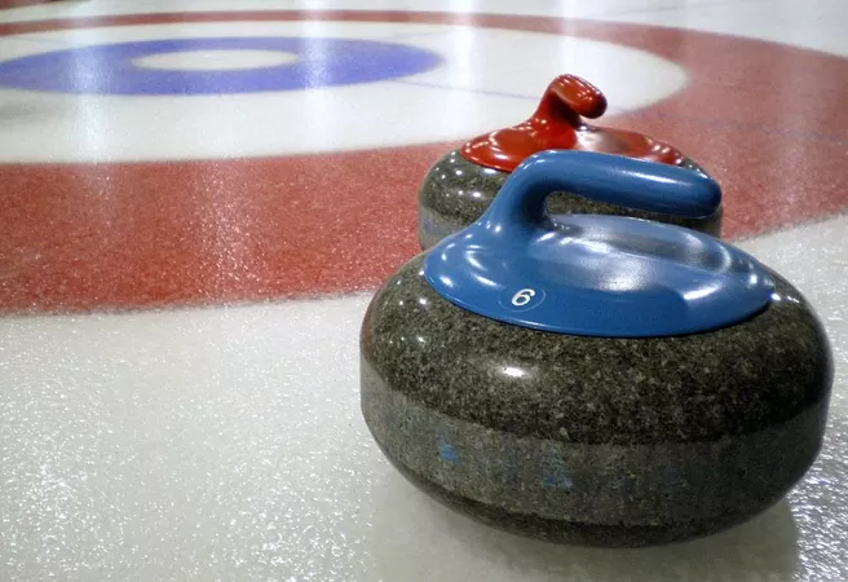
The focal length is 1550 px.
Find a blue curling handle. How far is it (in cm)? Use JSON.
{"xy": [600, 254], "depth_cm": 100.3}
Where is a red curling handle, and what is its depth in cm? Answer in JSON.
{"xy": [564, 132], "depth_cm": 134.6}
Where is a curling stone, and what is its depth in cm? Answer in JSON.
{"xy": [593, 365], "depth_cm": 93.7}
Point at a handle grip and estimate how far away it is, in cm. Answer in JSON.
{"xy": [601, 186], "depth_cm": 99.4}
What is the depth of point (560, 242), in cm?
102.0
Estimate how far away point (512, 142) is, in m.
1.376
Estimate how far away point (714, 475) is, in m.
0.938
